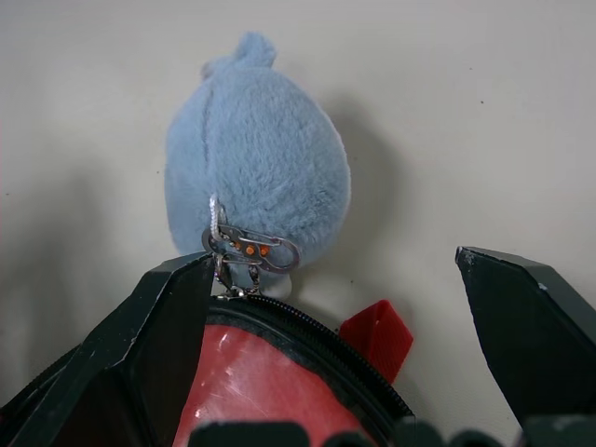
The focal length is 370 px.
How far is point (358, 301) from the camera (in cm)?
14.3
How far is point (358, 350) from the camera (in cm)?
12.8
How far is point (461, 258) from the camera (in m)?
0.10
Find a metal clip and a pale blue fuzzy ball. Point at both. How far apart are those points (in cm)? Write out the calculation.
Metal clip: pixel (250, 246), depth ≈ 11.8 cm
Pale blue fuzzy ball: pixel (256, 190), depth ≈ 11.5 cm
Gap in the image plane ≈ 1.8 cm
Depth gap = 11.8 - 11.5 = 0.3 cm
Distance = √(gap in the image plane² + depth gap²) = √(1.8² + 0.3²) = 1.8 cm
